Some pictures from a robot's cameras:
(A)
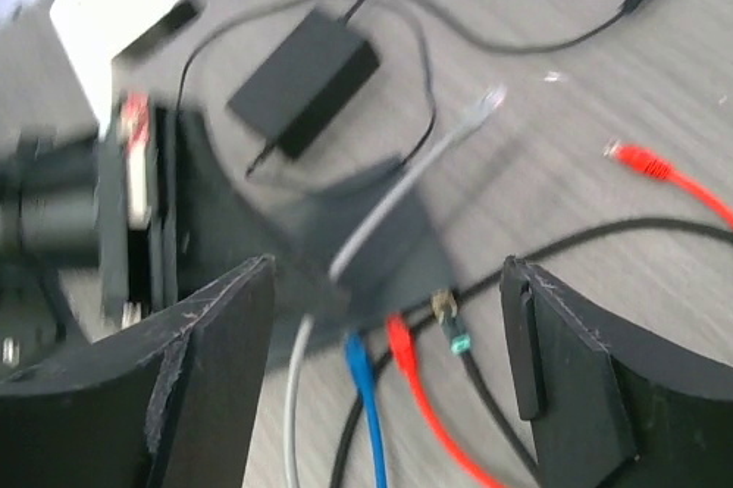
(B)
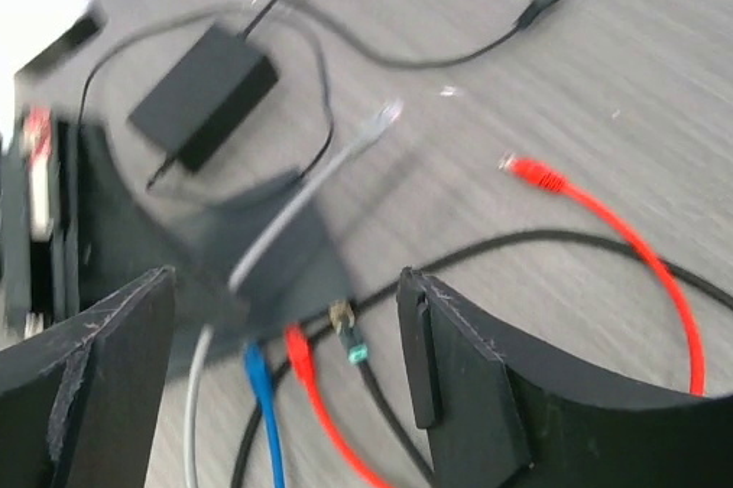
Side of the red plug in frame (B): right.
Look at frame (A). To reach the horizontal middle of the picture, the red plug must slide left.
